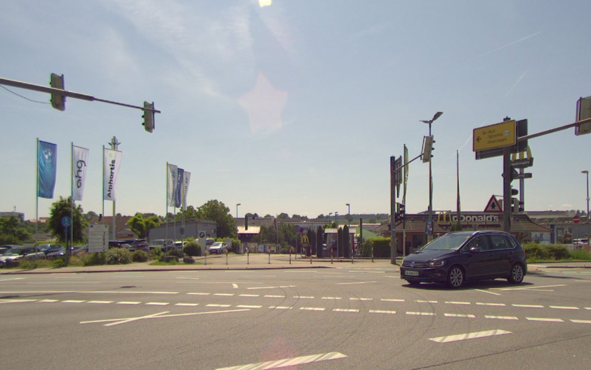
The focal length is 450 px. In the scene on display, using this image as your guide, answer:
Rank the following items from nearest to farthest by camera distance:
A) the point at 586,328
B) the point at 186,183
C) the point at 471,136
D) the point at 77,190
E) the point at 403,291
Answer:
the point at 586,328, the point at 403,291, the point at 471,136, the point at 77,190, the point at 186,183

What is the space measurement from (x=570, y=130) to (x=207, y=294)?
14900 millimetres

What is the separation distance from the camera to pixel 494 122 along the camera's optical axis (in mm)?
19579

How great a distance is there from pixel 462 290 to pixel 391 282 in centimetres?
218

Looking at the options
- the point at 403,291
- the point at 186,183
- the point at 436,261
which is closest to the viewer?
the point at 403,291

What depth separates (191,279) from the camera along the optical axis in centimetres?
1453

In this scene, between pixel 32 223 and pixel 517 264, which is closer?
pixel 517 264

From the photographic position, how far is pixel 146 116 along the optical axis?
54.0 ft

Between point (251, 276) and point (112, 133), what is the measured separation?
115 feet

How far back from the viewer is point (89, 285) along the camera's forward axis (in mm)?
12842

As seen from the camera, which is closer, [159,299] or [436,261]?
[159,299]

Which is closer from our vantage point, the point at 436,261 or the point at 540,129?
the point at 436,261

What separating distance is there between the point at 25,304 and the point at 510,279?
1257 cm

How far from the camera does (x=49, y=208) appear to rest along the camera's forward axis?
101 ft

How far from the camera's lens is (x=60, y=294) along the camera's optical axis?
988 cm

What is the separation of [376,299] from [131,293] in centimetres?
567

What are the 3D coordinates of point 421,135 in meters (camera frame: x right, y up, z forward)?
(6.53, 2.42, 23.49)

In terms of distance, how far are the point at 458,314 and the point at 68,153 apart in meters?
29.4

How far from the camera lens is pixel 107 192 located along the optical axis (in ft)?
107

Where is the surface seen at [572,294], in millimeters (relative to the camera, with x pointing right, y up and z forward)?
(6329, -2397, 10108)

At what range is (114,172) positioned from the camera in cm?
3295

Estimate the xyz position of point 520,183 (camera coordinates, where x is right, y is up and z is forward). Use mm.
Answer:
(30760, 138, 61600)

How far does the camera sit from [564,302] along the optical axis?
8859 millimetres
